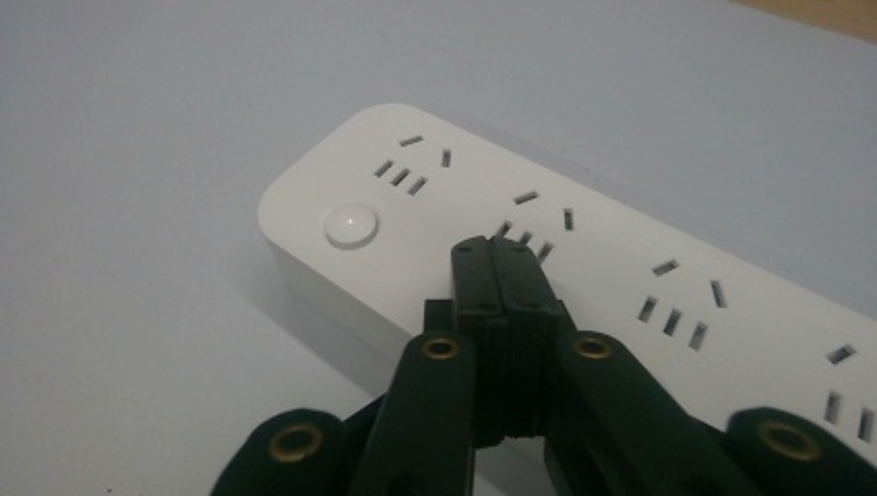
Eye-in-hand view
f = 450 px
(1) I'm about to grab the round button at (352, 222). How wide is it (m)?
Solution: 0.014 m
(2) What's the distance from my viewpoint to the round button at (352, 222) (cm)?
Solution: 12.6 cm
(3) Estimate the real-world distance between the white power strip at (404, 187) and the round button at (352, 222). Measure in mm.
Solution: 20 mm
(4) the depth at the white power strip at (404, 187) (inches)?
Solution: 5.3 in
